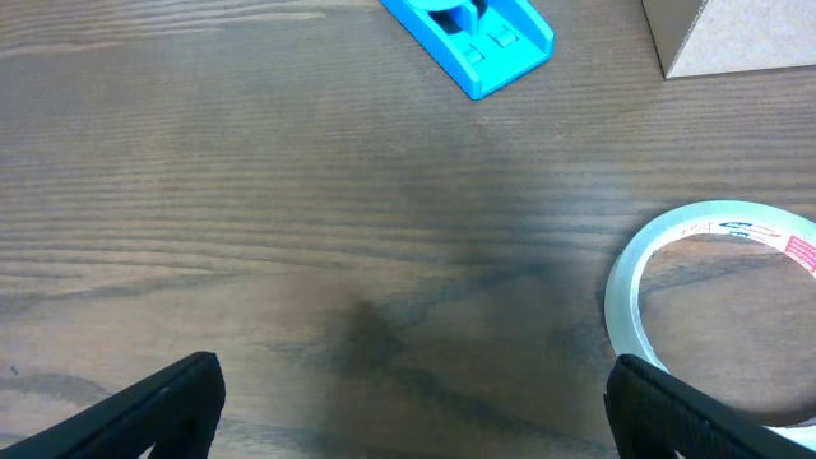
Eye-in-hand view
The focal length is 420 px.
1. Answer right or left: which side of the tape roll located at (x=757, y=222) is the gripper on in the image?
left
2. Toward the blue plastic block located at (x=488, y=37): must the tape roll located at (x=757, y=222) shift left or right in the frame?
left
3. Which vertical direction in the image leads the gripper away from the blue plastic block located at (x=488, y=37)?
down
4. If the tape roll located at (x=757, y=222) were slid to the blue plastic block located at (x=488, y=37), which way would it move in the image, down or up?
up
